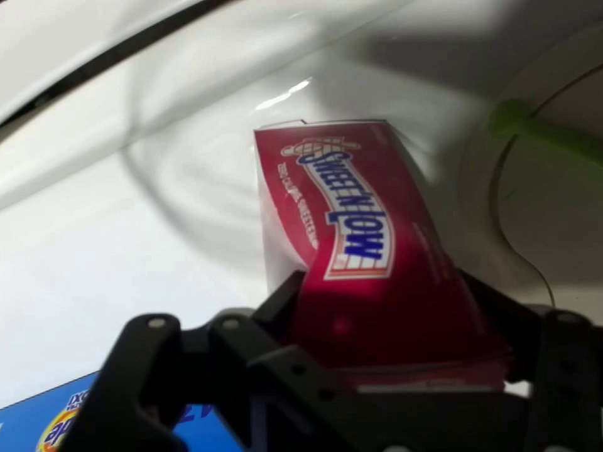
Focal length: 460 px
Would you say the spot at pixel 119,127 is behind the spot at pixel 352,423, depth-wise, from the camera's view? Yes
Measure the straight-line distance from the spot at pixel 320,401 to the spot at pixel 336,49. Roughly 0.197 meters
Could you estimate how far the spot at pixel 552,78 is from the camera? Roughly 0.235 meters
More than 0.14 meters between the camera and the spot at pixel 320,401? No
